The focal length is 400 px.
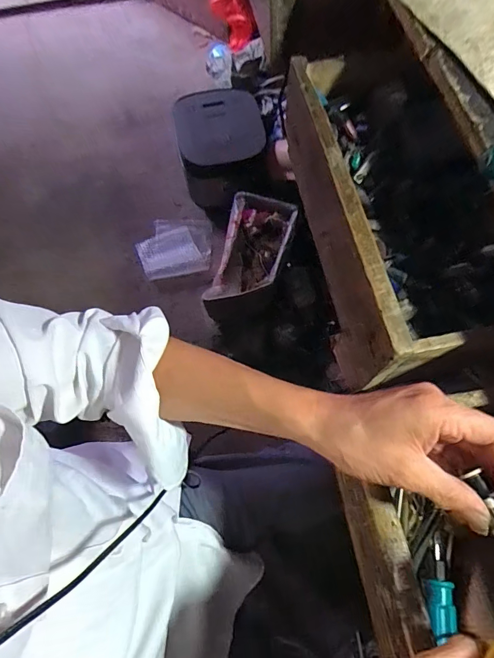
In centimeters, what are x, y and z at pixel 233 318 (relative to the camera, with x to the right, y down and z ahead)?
(-3.7, -2.7, 106.5)

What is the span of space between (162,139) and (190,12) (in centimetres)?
50.9

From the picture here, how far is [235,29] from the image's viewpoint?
142.6 centimetres

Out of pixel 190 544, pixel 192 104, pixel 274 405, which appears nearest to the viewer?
pixel 274 405

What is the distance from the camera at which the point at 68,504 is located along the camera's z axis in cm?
38.0

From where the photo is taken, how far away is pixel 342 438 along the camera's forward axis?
0.921 feet

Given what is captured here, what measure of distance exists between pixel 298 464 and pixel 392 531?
0.902 feet

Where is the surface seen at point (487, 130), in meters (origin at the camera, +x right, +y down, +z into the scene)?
(0.208, -0.173, 0.344)

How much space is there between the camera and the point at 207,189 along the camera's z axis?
124.3 cm

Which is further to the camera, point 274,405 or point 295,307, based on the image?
point 295,307

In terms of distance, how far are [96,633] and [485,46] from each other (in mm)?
623

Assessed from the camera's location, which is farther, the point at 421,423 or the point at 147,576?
the point at 147,576

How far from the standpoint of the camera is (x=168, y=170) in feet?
4.336

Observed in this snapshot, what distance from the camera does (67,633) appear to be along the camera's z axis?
29.9 centimetres

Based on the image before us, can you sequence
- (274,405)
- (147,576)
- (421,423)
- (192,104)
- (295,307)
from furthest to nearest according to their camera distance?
(192,104), (295,307), (147,576), (274,405), (421,423)

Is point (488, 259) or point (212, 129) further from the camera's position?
point (212, 129)

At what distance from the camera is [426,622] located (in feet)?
0.917

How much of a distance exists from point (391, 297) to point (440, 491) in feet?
0.565

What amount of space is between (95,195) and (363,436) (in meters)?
1.347

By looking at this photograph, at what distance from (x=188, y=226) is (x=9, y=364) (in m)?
1.016

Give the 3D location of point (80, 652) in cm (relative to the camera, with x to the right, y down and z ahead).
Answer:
(-12.6, 24.5, 30.1)

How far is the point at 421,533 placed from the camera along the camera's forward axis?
37.5cm

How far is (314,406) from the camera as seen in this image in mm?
296
